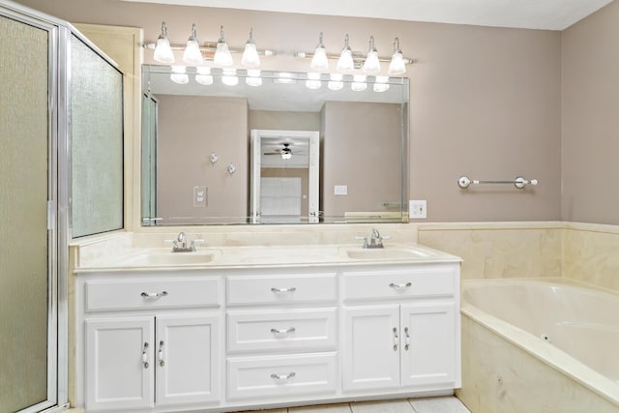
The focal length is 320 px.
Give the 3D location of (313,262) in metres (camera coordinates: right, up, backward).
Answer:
(0.02, -0.28, -1.64)

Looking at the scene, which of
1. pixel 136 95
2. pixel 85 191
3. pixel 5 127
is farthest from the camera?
pixel 136 95

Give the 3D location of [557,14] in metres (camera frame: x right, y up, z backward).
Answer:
(1.63, 1.26, -2.12)

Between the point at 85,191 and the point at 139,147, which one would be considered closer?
the point at 85,191

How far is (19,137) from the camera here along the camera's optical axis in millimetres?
1359

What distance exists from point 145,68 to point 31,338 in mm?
1574

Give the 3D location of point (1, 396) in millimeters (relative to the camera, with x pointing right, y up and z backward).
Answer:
(-1265, -778, -1327)

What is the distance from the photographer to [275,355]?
5.24 feet

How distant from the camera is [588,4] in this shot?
2.01 meters

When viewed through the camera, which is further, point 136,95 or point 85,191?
point 136,95

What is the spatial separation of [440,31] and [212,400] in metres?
2.63

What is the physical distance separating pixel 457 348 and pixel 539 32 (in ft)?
7.33

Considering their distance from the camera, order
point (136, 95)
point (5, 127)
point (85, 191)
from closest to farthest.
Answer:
point (5, 127), point (85, 191), point (136, 95)

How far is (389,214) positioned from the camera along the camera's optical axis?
2201 millimetres

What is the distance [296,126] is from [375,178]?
64 cm

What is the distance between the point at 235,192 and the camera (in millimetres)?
2096

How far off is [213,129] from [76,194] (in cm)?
84

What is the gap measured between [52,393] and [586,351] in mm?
2681

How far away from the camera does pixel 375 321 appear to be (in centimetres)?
166

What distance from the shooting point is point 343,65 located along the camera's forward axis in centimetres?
210

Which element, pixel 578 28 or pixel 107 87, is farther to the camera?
pixel 578 28

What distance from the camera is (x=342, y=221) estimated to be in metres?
2.18

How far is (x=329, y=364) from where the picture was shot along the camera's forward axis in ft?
5.35
